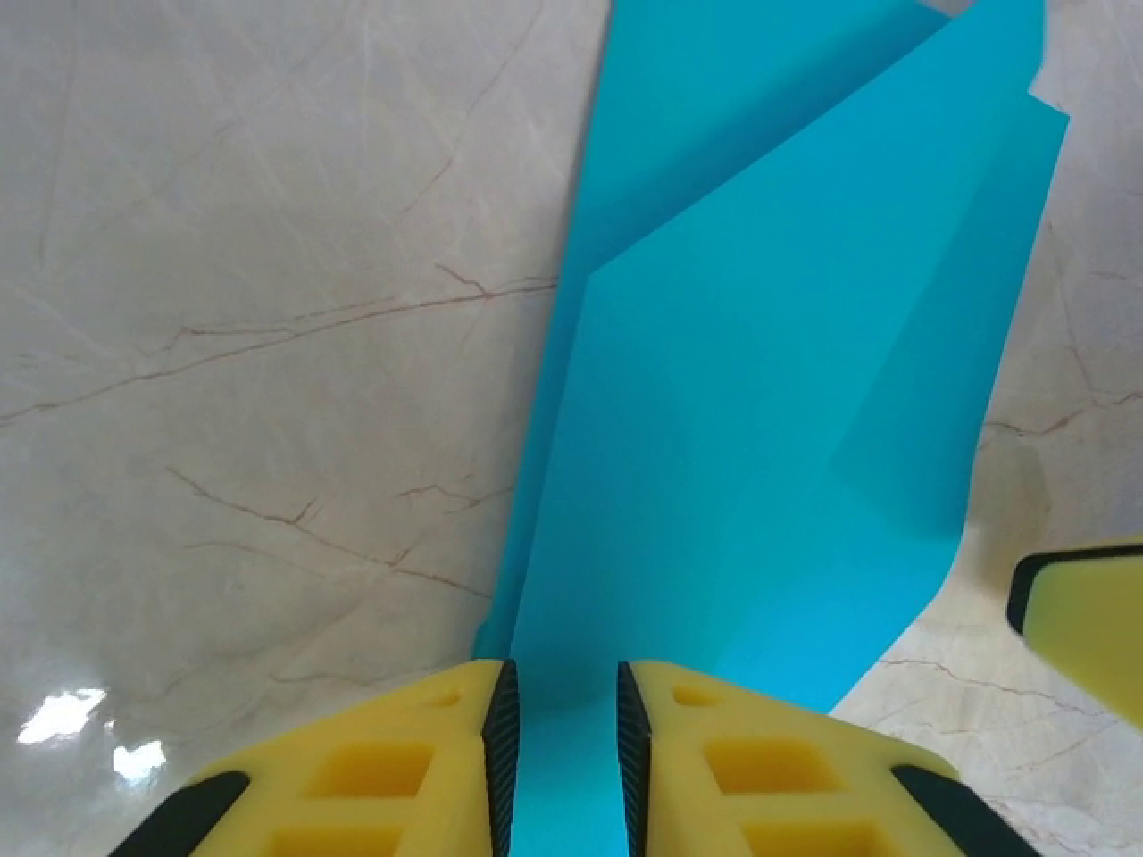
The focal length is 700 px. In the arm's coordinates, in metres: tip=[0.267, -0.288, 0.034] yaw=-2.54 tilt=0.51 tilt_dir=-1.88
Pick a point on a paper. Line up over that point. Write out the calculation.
Paper: at (768, 447)
Going straight down, the gripper lands at: (530, 653)
Error right in the image: about 0.041 m
Error up in the image: about 0.029 m
Image right, in the arm's axes = (cos(yaw), sin(yaw)) = (cos(-2.54), sin(-2.54)) = (-0.824, -0.566)
Image up, in the arm's axes = (-sin(yaw), cos(yaw)) = (0.566, -0.824)
Move = error right * image right + error up * image up = 0.041 * (-0.824, -0.566) + 0.029 * (0.566, -0.824) = (-0.017, -0.047) m
Goal = tip + move = (0.267, -0.288) + (-0.017, -0.047) = (0.250, -0.335) m
Distance to move = sqrt((-0.017)^2 + (-0.047)^2) = 0.050 m
Already lined up (within 0.02 m)? 0.050 >= 0.02, so no
